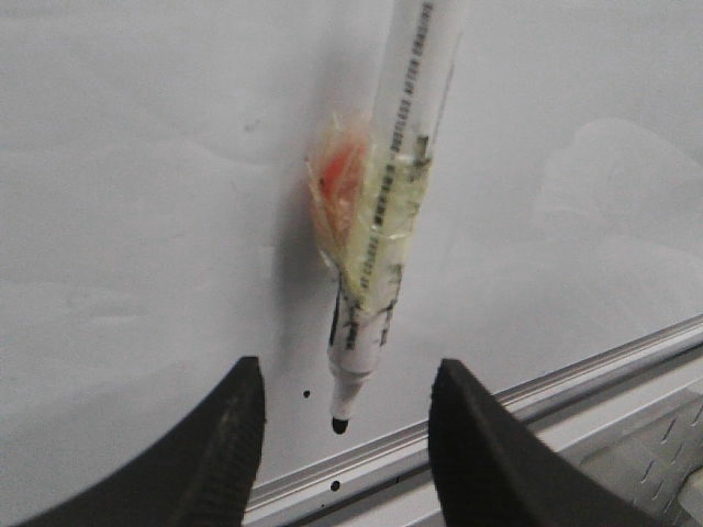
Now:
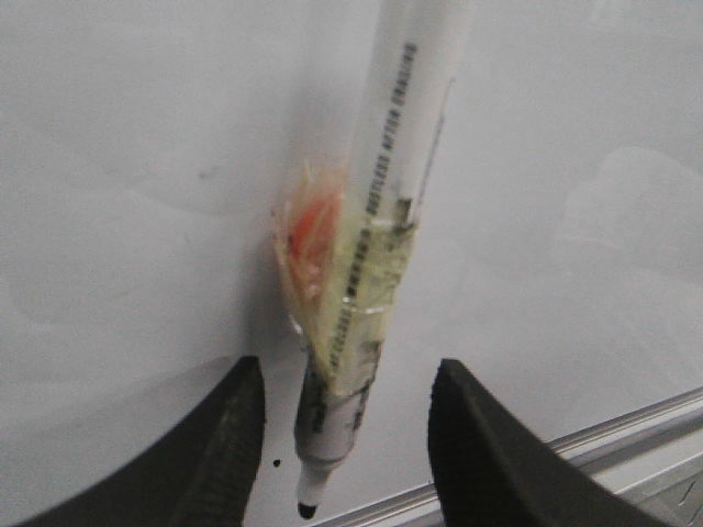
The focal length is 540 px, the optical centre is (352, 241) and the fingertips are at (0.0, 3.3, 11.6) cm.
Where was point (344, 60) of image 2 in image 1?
[365, 25]
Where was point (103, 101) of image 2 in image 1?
[165, 65]
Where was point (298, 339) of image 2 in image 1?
[329, 273]
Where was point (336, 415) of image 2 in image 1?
[367, 331]
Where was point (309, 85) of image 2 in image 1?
[335, 47]
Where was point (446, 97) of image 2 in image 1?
[456, 47]
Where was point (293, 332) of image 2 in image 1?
[324, 267]
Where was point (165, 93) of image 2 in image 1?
[215, 57]
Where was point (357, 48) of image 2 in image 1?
[375, 14]
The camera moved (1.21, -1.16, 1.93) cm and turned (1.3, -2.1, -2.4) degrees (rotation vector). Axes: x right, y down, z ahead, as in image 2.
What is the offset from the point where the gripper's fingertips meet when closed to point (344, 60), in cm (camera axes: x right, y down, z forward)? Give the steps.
Match in image 1: (365, 25)
Lens distortion: small
With the camera's turn undone = (365, 25) rotated by (-1.3, 2.1, 2.4) degrees = (393, 40)
Parallax in x = 393 − 344 = 49 px
Pixels from centre = 393 − 352 = 41 px
Depth = (focal length × move right − pixels from centre × move ahead) ÷ parallax = (540 × 1.21 − 41 × 1.93) ÷ 49 = (653.4 − 79.13) ÷ 49 = 574.27 ÷ 49 = 11.7 cm
Right of the camera = (x − centre x) × depth ÷ focal length = (344 − 352) × 11.7 ÷ 540 = -0.2 cm
Down from the camera = (y − centre y) × depth ÷ focal length = (60 − 241) × 11.7 ÷ 540 = -3.9 cm
Offset = (right, down, depth) − fingertips = (-0.2, -3.9, 11.7) − (0.0, 3.3, 11.6) = (-0.2, -7.2, 0.1) cm
If I closed now, would that point be between the fingertips? no
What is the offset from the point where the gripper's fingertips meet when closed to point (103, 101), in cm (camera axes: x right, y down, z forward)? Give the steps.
Match in image 1: (165, 65)
Lens distortion: small
With the camera's turn undone = (165, 65) rotated by (-1.3, 2.1, 2.4) degrees = (195, 73)
Parallax in x = 195 − 103 = 92 px
Pixels from centre = 195 − 352 = -157 px
Depth = (focal length × move right − pixels from centre × move ahead) ÷ parallax = (540 × 1.21 − (-157) × 1.93) ÷ 92 = (653.4 − (-303.01)) ÷ 92 = 956.41 ÷ 92 = 10.4 cm
Right of the camera = (x − centre x) × depth ÷ focal length = (103 − 352) × 10.4 ÷ 540 = -4.8 cm
Down from the camera = (y − centre y) × depth ÷ focal length = (101 − 241) × 10.4 ÷ 540 = -2.7 cm
Offset = (right, down, depth) − fingertips = (-4.8, -2.7, 10.4) − (0.0, 3.3, 11.6) = (-4.8, -6.0, -1.2) cm
If I closed now, would that point be between the fingertips? no
